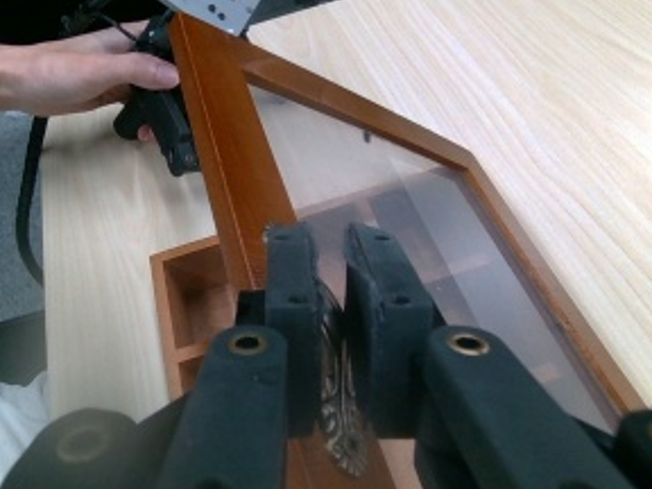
point (383, 80)/point (21, 93) farther from lens:
point (383, 80)
dist point (551, 28) to point (21, 93) (centimetres):
43.5
point (383, 80) → point (494, 3) length (centimetres):
14.7
point (562, 275) distance from lens (centimetres):
32.3
point (494, 3) distance to camera (centimetres):
47.3
distance camera to point (551, 28) (centimetres):
44.8
point (1, 134) depth from viewpoint (centimetres):
134.8
